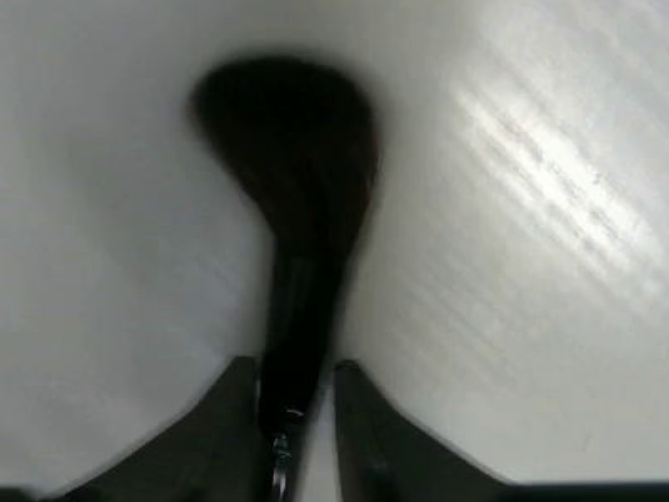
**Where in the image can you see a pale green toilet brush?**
I don't see a pale green toilet brush.

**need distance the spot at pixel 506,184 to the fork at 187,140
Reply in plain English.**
I can't tell, because I don't see any fork.

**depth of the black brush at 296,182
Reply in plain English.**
Estimated at 13.1 cm.

